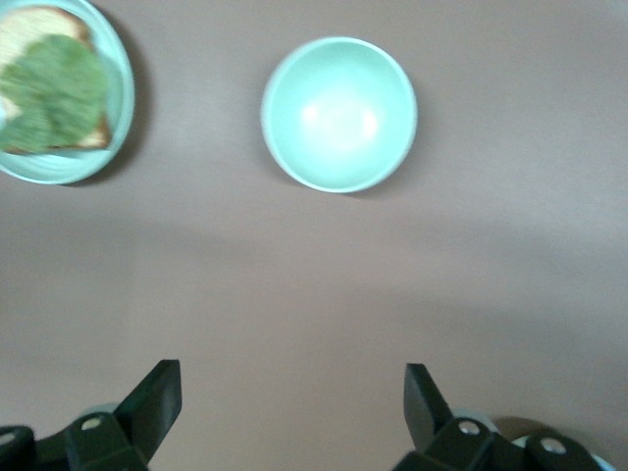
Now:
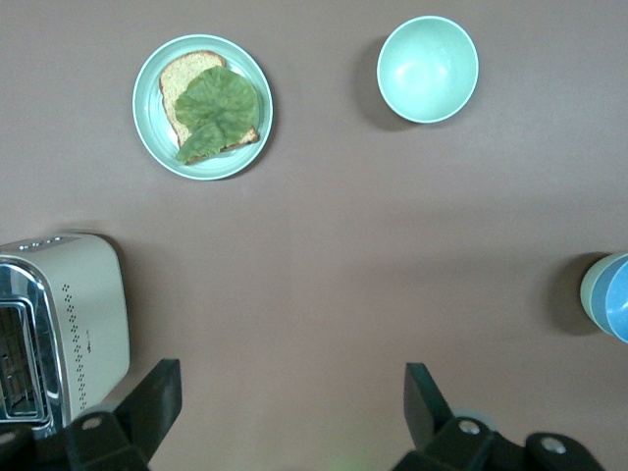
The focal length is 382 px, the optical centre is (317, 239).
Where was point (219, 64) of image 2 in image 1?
[71, 32]
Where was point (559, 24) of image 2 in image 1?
[557, 102]
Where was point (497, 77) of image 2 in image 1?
[453, 151]
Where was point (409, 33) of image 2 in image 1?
[333, 58]
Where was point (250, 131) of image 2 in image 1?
[96, 134]
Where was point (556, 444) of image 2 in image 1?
on the gripper
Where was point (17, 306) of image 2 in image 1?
out of view
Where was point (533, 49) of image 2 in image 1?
[512, 127]
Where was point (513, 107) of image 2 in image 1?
[464, 198]
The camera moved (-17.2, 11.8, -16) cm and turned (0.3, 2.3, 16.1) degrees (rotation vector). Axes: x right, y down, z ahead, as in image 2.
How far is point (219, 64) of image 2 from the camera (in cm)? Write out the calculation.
Same point in image 1: (71, 32)
Lens distortion: small
With the camera's turn undone = (71, 32) rotated by (-0.3, -2.3, -16.1) degrees = (0, 109)
Disparity in x = 0 - 219 = -219 px
Pixels from centre = 0 - 317 = -317 px
Depth = (focal length * move right - pixels from centre * move ahead) / disparity = (382 * (-17.2) - (-317) * (-16)) / (-219) = (-6570.4 - 5072) / (-219) = -11642.4 / (-219) = 53.2 cm
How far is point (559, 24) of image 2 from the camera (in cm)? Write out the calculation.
Same point in image 1: (557, 102)
Lens distortion: small
With the camera's turn undone = (557, 102) rotated by (-0.3, -2.3, -16.1) degrees = (490, 50)
Disparity in x = 490 - 559 = -69 px
Pixels from centre = 490 - 317 = 173 px
Depth = (focal length * move right - pixels from centre * move ahead) / disparity = (382 * (-17.2) - 173 * (-16)) / (-69) = (-6570.4 - (-2768)) / (-69) = -3802.4 / (-69) = 55.1 cm
